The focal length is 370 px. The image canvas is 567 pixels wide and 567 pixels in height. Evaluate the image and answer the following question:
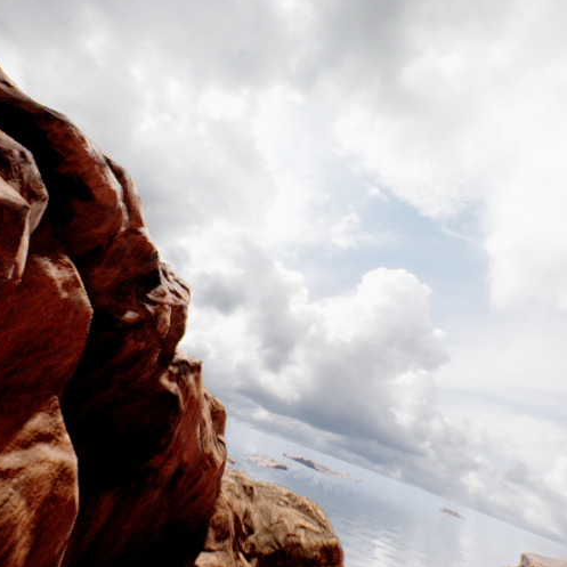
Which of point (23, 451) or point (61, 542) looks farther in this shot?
point (61, 542)

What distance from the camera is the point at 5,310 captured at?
5222 millimetres

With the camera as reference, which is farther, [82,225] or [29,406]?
[82,225]

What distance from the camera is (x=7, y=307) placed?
524cm

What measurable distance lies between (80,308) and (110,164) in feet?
11.6

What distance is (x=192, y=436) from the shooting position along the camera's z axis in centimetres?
1326

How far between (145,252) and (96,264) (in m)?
1.65

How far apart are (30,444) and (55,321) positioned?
195 cm

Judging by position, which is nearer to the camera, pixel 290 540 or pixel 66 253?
pixel 66 253

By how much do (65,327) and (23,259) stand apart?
1.71 metres

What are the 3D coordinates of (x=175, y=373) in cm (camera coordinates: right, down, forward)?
(-363, 300, 1219)

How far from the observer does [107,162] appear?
821cm

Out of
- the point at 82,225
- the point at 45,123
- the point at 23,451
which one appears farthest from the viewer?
the point at 82,225

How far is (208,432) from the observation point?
15812 millimetres

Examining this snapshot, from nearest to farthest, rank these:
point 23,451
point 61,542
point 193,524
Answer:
point 23,451 → point 61,542 → point 193,524

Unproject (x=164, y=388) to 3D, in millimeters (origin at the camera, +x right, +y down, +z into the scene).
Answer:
(-3625, 3192, 11129)

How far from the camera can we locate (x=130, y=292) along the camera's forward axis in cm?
1044

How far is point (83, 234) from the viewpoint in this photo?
7.94 m

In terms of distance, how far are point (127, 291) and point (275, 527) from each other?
47.0ft

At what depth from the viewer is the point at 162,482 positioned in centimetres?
1169

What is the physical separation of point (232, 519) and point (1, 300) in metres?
14.9

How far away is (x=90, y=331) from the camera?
8784 millimetres

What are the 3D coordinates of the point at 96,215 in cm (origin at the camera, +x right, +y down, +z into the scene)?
(-402, -147, 774)
